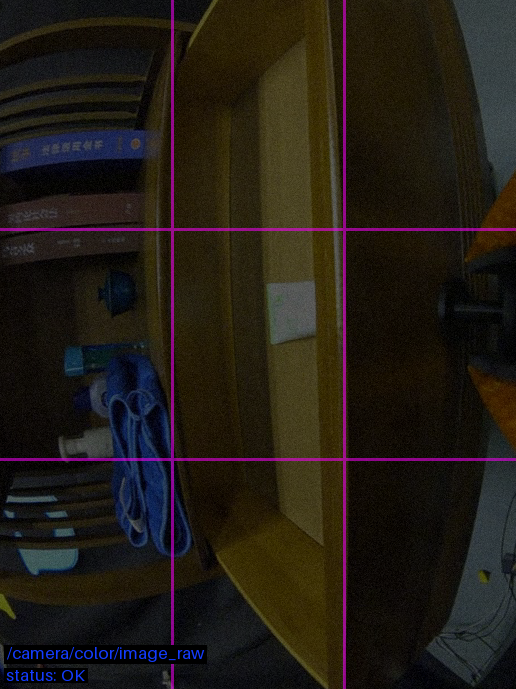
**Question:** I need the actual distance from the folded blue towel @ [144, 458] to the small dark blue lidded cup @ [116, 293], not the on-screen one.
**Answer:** ~0.260 m.

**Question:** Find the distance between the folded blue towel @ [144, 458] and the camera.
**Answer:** ~0.305 m.

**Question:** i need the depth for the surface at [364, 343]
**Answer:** ~0.110 m.

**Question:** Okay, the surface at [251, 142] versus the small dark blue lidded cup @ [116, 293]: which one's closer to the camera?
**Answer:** The surface at [251, 142].

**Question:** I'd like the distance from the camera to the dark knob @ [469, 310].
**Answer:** ~0.113 m.

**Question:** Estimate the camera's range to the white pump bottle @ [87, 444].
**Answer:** ~0.464 m.

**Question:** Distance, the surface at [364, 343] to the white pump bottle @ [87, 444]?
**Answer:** ~0.503 m.

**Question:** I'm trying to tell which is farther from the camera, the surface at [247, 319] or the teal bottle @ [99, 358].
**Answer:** The teal bottle @ [99, 358].

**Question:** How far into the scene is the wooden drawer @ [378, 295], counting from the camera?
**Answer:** ~0.110 m.

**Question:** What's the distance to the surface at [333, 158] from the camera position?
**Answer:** ~0.101 m.

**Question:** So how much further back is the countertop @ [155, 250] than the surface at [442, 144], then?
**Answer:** ~0.170 m.

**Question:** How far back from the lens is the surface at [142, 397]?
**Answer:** ~0.302 m.

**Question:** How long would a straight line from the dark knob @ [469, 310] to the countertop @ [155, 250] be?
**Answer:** ~0.260 m.

